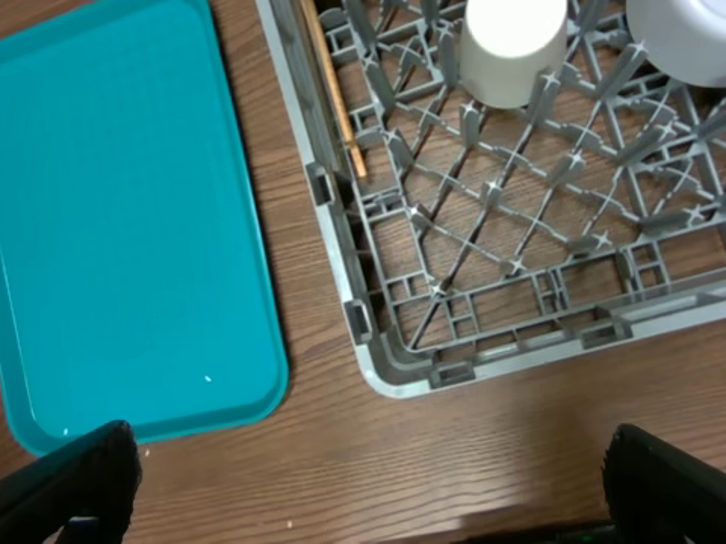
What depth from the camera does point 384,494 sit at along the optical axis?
412 mm

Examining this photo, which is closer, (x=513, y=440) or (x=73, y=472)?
(x=73, y=472)

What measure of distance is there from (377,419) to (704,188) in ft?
1.014

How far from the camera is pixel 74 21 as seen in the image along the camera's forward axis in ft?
1.562

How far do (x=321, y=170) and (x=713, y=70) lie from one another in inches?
10.16

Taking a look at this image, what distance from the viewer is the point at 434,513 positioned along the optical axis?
402 mm

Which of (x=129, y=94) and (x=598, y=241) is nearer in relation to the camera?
(x=598, y=241)

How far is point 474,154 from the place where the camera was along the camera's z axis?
397 mm

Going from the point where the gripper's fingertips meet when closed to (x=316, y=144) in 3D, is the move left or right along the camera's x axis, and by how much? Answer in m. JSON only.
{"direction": "left", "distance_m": 0.034}

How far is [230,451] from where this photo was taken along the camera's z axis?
0.447 meters

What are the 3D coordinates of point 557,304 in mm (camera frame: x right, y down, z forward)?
(152, 25, 382)

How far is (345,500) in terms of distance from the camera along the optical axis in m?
0.420

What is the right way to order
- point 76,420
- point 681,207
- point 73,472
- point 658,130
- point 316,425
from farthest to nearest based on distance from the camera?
1. point 76,420
2. point 316,425
3. point 681,207
4. point 658,130
5. point 73,472

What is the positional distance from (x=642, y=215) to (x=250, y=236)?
321 mm

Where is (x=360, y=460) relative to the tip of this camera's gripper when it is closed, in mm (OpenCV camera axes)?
(-3, 126, 323)

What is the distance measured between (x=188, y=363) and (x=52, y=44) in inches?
13.73

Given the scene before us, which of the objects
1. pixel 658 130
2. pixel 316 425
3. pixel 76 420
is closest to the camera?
pixel 658 130

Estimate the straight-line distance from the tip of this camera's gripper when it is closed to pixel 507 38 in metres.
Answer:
0.272

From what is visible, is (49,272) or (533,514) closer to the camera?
(533,514)

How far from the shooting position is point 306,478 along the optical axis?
430 millimetres

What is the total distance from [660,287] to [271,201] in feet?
1.056

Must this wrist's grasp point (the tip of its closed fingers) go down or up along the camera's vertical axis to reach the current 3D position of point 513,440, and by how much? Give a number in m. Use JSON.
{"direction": "down", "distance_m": 0.099}

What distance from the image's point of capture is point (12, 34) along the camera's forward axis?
1.653ft

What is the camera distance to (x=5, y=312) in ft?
1.638

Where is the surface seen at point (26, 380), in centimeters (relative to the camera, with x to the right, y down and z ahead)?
(-34.3, 11.0, 50.1)

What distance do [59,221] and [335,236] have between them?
0.331 meters

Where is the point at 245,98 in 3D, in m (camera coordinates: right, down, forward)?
(-0.107, -0.158, 0.446)
